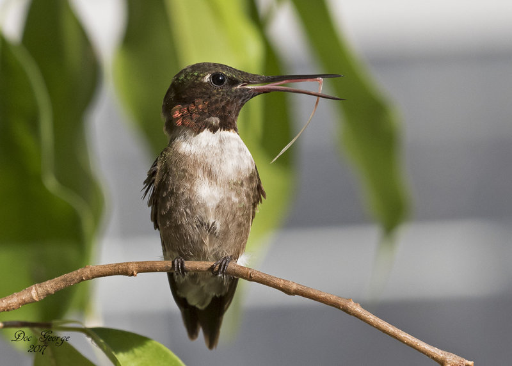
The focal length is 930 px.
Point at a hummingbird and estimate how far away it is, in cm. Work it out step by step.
Position in the image: (208, 185)
Opposite edges: (191, 339), (221, 64)
Size in the image = √((221 − 191)² + (339 − 64)²) = 277 px
Actual size ≈ 5.8 cm
Distance from the camera = focal length × actual size / size in the image = 930 × 5.8 / 277 = 19.5 cm
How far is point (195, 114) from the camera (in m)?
0.187
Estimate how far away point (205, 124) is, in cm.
18.7
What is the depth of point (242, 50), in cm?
26.9
